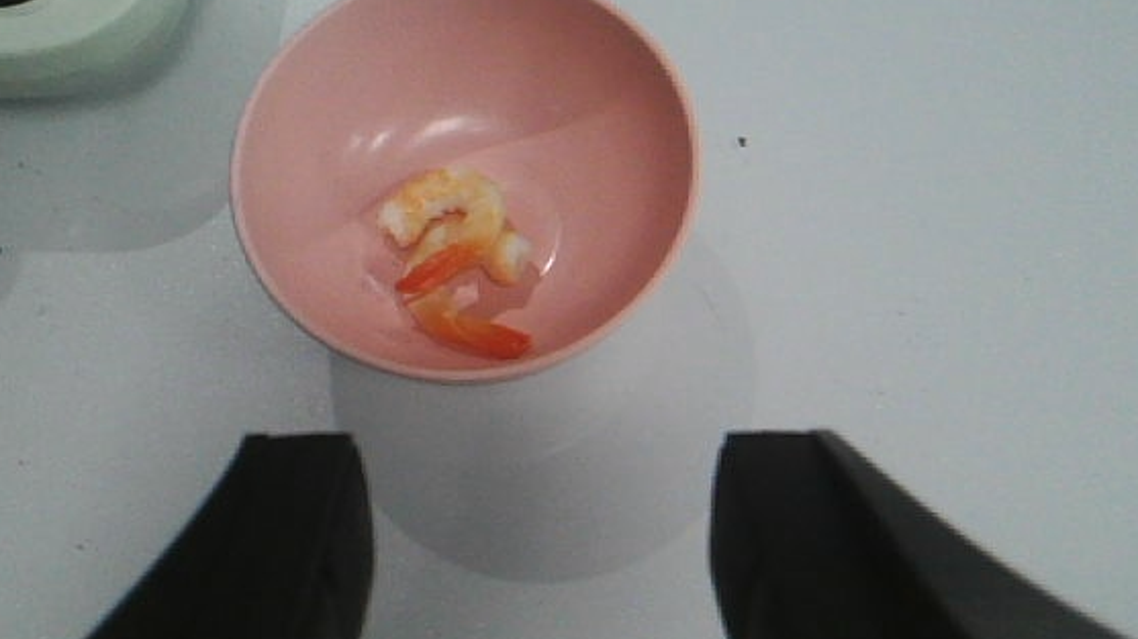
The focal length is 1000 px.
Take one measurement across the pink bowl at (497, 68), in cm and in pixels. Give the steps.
Physical size ~ 13.2 cm
Edges: (231, 173), (695, 173)
Apparent size = 695 - 231 = 464 px
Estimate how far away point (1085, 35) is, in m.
0.367
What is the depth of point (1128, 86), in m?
0.358
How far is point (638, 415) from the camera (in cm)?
31.6
